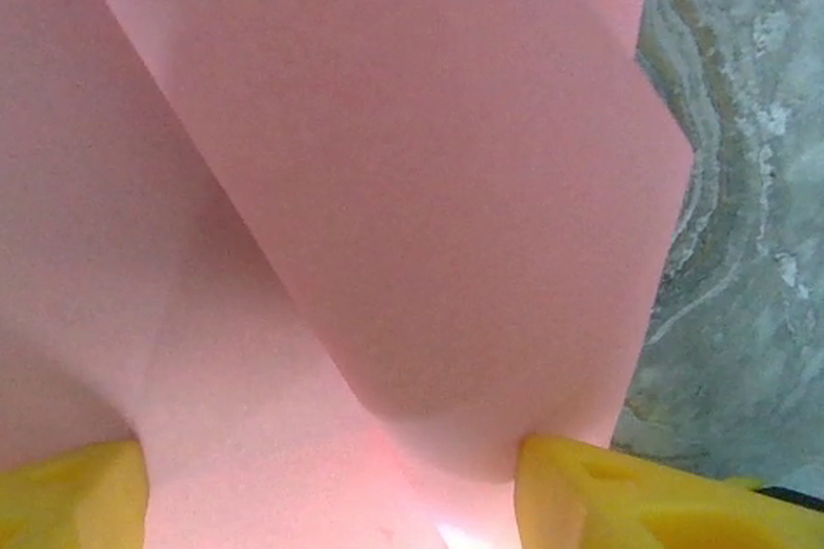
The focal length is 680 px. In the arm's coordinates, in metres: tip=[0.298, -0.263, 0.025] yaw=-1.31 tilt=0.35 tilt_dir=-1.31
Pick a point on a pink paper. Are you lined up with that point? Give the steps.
Pink paper: pixel (21, 261)
Where the gripper would land: (314, 449)
Gap right in the picture ≈ -0.033 m
Gap up in the picture ≈ 0.037 m
Picture right, in the arm's axes = (cos(yaw), sin(yaw)) = (cos(-1.31), sin(-1.31)) = (0.258, -0.966)
Picture up, in the arm's axes = (-sin(yaw), cos(yaw)) = (0.966, 0.258)
Move = gap right * picture right + gap up * picture up = -0.033 * (0.258, -0.966) + 0.037 * (0.966, 0.258) = (0.027, 0.041) m
New position = tip + move = (0.298, -0.263) + (0.027, 0.041) = (0.325, -0.222) m
Distance to move = sqrt(0.027^2 + 0.041^2) = 0.049 m
Lined up (within 0.02 m)? 0.049 >= 0.02, so no
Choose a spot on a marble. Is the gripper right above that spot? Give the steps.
Marble: pixel (751, 370)
Where the gripper would land: (314, 449)
Gap right in the picture ≈ 0.091 m
Gap up in the picture ≈ -0.012 m (measured parallel to the ground, though from here the point appears above the landing spot)
Picture right, in the arm's axes = (cos(yaw), sin(yaw)) = (cos(-1.31), sin(-1.31)) = (0.258, -0.966)
Picture up, in the arm's axes = (-sin(yaw), cos(yaw)) = (0.966, 0.258)
Move = gap right * picture right + gap up * picture up = 0.091 * (0.258, -0.966) + (-0.012) * (0.966, 0.258) = (0.012, -0.091) m
New position = tip + move = (0.298, -0.263) + (0.012, -0.091) = (0.310, -0.354) m
Distance to move = sqrt(0.012^2 + (-0.091)^2) = 0.092 m
Lined up (within 0.02 m)? 0.092 >= 0.02, so no
